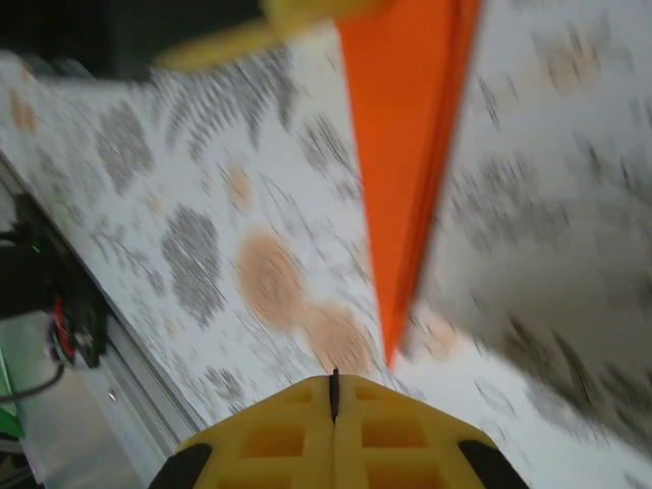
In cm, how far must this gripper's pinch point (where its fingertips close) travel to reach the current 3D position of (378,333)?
4.1

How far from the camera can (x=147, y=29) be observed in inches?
3.20

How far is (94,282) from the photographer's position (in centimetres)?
31.0

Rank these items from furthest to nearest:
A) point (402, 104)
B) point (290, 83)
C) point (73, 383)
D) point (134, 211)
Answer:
point (73, 383)
point (134, 211)
point (290, 83)
point (402, 104)

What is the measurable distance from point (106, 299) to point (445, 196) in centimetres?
28.1

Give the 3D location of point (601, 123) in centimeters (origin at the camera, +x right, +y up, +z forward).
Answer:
(5.7, 2.5, 8.2)

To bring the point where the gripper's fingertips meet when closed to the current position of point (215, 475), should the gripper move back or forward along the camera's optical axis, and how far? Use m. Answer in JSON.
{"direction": "back", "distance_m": 0.038}

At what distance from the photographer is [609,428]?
0.091m

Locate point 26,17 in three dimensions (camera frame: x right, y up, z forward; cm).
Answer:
(-6.4, 4.8, 8.3)

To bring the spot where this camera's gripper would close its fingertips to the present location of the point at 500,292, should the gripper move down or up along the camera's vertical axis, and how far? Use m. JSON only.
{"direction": "up", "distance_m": 0.023}

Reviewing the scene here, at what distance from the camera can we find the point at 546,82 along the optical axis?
8.7 centimetres

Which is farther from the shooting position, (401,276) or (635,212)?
(401,276)

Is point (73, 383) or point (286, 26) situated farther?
point (73, 383)

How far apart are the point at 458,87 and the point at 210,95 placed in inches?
4.34

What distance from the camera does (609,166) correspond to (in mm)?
82

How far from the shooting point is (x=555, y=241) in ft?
0.300

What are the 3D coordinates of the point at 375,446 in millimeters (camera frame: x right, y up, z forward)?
(8, -37, 71)

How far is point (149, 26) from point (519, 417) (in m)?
0.128

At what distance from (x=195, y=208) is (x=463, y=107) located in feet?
0.444

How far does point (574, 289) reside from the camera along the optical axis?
0.091 meters

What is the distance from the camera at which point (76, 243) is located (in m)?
0.321

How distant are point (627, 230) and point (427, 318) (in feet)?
0.179

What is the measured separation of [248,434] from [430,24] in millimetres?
100

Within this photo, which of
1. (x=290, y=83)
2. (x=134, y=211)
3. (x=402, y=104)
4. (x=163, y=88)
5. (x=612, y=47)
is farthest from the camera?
(x=134, y=211)

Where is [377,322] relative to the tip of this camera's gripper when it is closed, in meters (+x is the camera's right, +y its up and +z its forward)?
(0.015, 0.010, 0.037)

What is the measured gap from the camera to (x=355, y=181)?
0.414ft

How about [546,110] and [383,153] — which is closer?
[546,110]
